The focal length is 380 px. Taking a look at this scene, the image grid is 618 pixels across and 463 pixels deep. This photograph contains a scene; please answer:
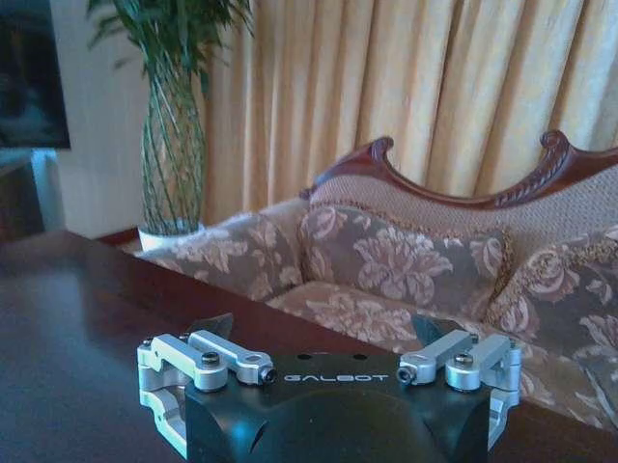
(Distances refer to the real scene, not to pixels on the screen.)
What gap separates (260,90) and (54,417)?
2.248 m

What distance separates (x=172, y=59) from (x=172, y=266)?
1149 mm

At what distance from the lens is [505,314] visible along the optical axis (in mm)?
1094

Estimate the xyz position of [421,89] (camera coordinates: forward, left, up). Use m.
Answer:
(1.824, -0.565, 0.699)

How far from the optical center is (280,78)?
216.4 cm

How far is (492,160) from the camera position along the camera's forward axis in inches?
69.98

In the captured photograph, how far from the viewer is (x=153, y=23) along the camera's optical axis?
1583 millimetres

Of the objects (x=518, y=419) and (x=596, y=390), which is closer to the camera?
(x=518, y=419)

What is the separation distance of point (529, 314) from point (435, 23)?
1367 millimetres

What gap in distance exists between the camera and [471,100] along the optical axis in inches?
69.04

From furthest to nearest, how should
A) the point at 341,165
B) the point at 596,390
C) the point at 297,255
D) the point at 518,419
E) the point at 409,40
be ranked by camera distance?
the point at 409,40
the point at 341,165
the point at 297,255
the point at 596,390
the point at 518,419

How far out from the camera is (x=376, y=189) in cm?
146.4

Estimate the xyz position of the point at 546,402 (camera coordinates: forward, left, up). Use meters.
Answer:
(0.808, -0.521, -0.367)

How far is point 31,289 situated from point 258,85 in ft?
6.845

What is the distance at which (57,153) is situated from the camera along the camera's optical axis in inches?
84.77

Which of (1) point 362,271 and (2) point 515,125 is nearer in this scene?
(1) point 362,271

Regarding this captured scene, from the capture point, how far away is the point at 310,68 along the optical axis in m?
2.084

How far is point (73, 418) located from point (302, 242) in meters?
1.137

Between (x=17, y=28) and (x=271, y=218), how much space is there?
163.5 cm

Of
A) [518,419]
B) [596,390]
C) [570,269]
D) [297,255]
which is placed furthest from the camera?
[297,255]

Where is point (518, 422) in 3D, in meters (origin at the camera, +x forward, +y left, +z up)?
(0.259, -0.148, -0.131)

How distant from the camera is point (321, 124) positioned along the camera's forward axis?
2140 millimetres

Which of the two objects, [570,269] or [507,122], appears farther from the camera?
[507,122]
